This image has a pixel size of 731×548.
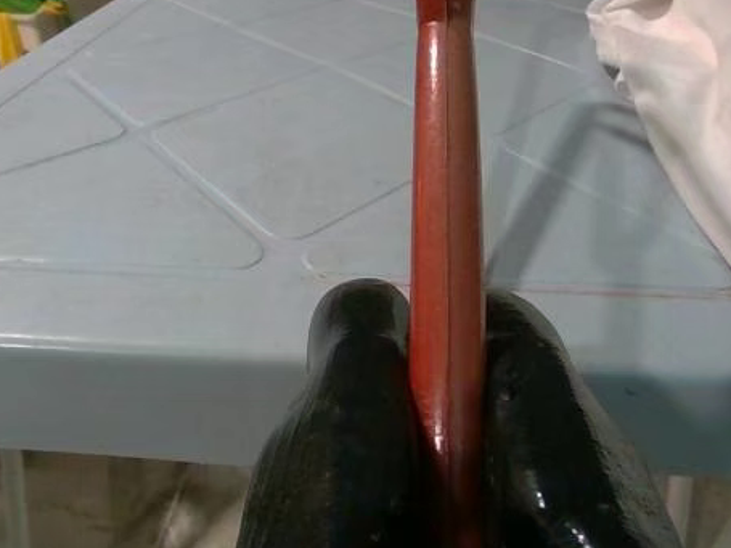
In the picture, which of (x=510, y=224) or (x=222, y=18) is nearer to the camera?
(x=510, y=224)

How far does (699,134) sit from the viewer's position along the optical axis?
22.9 centimetres

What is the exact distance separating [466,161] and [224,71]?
313mm

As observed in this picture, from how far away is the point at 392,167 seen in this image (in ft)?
0.859

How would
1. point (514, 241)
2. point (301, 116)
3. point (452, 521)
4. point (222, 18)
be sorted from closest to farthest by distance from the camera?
point (452, 521) → point (514, 241) → point (301, 116) → point (222, 18)

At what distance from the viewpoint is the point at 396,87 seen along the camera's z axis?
342 millimetres

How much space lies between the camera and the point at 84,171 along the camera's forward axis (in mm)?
260

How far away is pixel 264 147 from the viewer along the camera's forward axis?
28.0cm

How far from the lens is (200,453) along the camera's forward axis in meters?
0.176

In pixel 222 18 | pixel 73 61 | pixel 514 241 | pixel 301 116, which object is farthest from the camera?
pixel 222 18

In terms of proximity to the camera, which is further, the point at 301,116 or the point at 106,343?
the point at 301,116

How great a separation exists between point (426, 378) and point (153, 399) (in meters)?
0.121

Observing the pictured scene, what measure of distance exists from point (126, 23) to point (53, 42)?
0.056m

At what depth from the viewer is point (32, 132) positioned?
29.0cm

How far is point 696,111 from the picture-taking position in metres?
0.236

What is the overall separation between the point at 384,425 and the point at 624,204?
20.1cm

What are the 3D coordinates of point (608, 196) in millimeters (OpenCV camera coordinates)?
(91, -29, 242)

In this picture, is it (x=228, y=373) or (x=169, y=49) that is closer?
(x=228, y=373)

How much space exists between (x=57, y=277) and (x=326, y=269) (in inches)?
3.19

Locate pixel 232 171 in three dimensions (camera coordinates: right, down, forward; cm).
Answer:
(-5.3, -4.1, 26.0)

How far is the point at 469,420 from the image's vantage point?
67mm

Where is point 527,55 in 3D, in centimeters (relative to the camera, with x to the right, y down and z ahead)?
(9.7, -13.0, 38.9)

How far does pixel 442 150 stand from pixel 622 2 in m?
0.305
